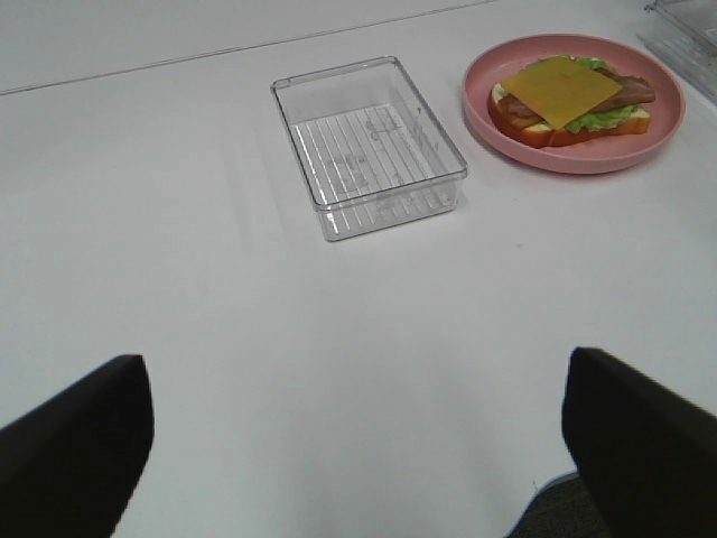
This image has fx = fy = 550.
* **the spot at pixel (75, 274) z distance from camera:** 18.2 in
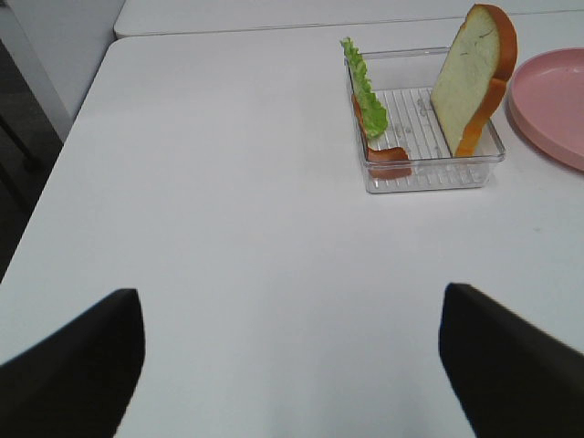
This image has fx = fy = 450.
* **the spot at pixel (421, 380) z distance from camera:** 13.5 in
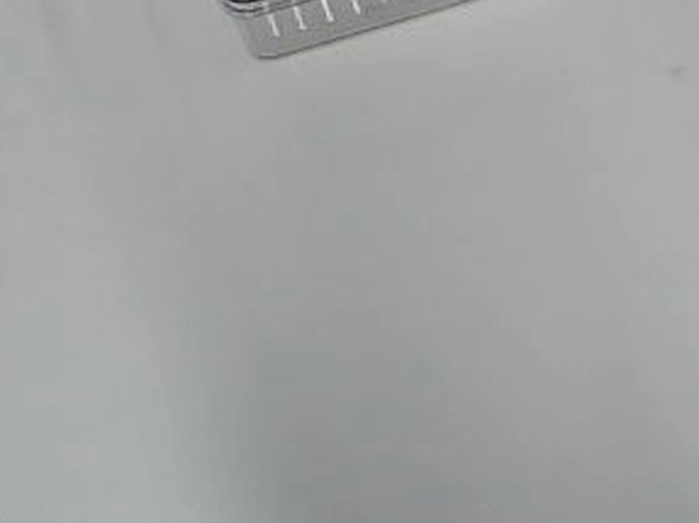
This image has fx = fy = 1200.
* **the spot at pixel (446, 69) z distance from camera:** 17.9 in
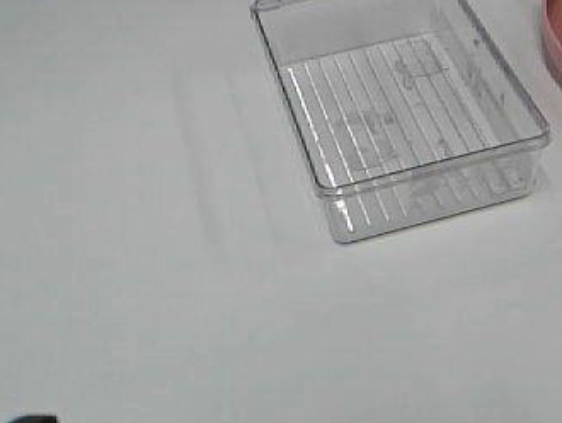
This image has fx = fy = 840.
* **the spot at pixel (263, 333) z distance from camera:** 17.3 in
